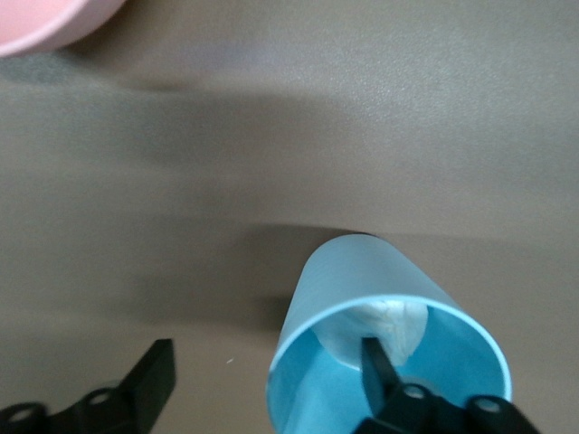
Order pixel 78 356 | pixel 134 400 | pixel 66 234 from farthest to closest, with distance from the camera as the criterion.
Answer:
1. pixel 78 356
2. pixel 66 234
3. pixel 134 400

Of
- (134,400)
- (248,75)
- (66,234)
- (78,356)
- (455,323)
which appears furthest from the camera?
(78,356)

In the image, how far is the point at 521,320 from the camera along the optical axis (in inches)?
7.57

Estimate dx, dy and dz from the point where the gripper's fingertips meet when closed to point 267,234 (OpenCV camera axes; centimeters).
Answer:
(-0.2, -5.1, 2.1)

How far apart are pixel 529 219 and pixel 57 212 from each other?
247 millimetres

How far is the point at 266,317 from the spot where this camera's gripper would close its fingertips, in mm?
36

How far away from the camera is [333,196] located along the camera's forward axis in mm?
177

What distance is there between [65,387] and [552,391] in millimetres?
300

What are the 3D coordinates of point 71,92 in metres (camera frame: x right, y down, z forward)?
(-0.106, -0.061, 0.168)

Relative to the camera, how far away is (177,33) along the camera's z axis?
0.158 meters

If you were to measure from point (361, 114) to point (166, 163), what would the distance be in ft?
0.324

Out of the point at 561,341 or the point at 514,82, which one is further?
the point at 561,341

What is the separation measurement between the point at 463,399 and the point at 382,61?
0.468ft

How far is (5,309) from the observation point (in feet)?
0.683

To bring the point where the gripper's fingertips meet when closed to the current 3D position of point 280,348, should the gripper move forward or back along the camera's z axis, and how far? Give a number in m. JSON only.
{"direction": "back", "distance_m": 0.056}

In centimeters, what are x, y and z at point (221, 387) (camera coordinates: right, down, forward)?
(-4.4, 10.5, 21.7)

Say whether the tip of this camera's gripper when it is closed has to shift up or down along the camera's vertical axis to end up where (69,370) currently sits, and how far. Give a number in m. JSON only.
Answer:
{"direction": "down", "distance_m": 0.037}

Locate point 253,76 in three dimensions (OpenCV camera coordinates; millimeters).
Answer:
(-18, -66, 162)

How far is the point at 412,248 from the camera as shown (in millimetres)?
183

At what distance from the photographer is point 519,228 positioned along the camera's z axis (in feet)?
0.580

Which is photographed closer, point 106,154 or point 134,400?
point 134,400

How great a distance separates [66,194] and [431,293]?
184 millimetres

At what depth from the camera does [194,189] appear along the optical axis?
7.08 inches

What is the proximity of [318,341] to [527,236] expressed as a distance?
120 millimetres

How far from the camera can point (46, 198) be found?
0.609ft

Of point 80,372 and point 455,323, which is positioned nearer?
point 455,323

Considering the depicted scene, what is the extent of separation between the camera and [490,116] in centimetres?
16.2
